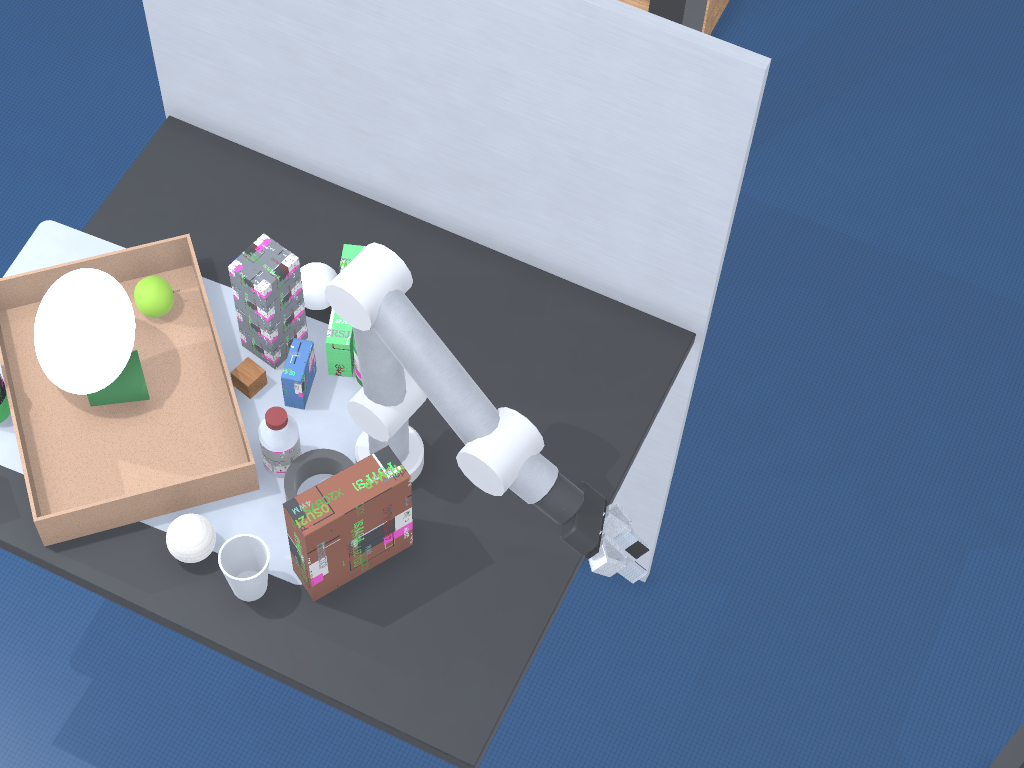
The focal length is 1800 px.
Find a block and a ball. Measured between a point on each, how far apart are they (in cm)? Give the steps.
Block: at (249, 377), depth: about 255.6 cm
Ball: at (316, 284), depth: about 260.6 cm
Offset in the image plane: about 16.2 cm
Depth offset = 260.6 - 255.6 = 5.0 cm
Distance = sqrt(offset in the image plane^2 + depth offset^2) = sqrt(16.2^2 + 5.0^2) = 17.0 cm
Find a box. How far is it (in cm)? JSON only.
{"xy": [298, 373], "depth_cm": 251.0}
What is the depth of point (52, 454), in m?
2.52
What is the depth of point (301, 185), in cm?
277.8
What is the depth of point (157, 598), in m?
2.42
